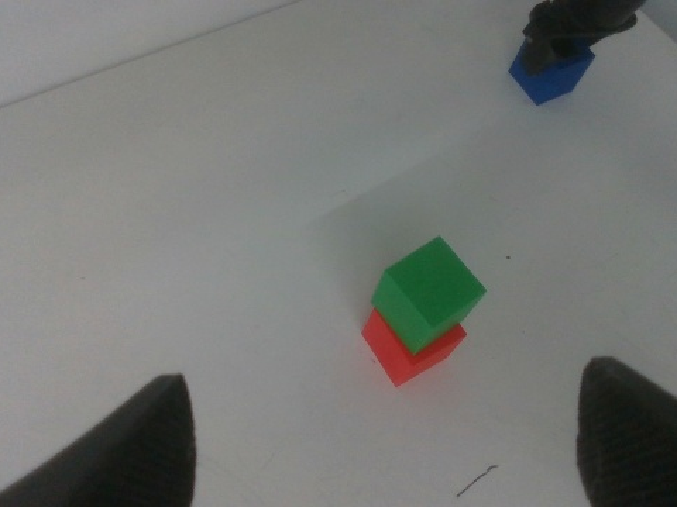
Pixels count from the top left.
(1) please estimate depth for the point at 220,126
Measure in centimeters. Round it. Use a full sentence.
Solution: The point at 220,126 lies at roughly 61 cm from the camera.
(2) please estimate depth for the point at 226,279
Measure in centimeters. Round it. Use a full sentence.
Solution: The point at 226,279 lies at roughly 52 cm from the camera.
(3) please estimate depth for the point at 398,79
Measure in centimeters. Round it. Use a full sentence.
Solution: The point at 398,79 lies at roughly 66 cm from the camera.
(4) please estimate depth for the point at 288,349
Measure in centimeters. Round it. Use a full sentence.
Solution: The point at 288,349 lies at roughly 49 cm from the camera.
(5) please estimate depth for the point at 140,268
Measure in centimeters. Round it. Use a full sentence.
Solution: The point at 140,268 lies at roughly 52 cm from the camera.
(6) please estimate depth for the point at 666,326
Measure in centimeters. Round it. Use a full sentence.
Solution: The point at 666,326 lies at roughly 53 cm from the camera.
